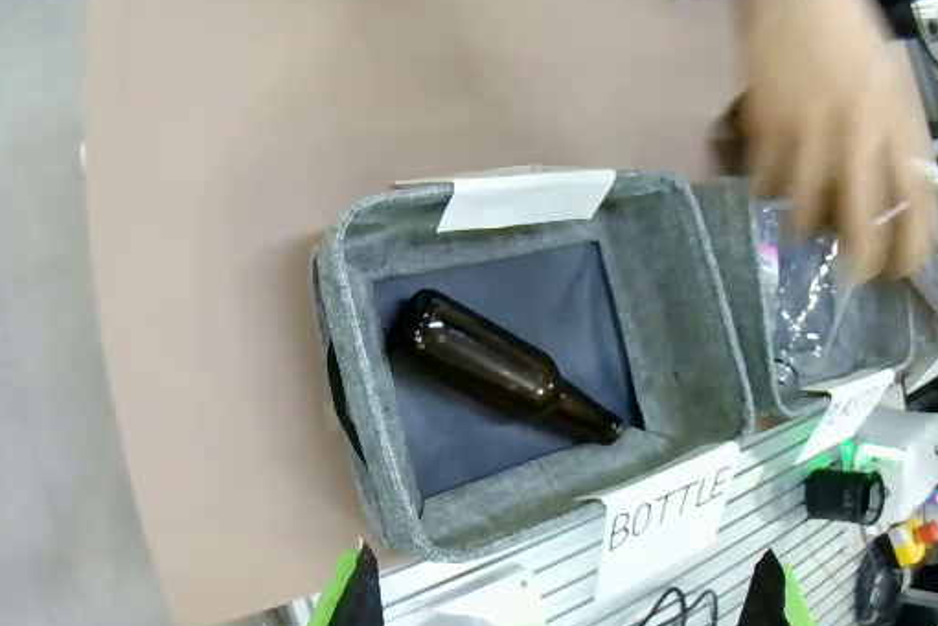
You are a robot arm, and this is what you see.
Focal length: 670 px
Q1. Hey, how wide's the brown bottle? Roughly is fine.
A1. 0.05 m

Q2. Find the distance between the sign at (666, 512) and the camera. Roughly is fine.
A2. 0.47 m

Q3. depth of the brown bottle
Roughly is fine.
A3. 0.43 m

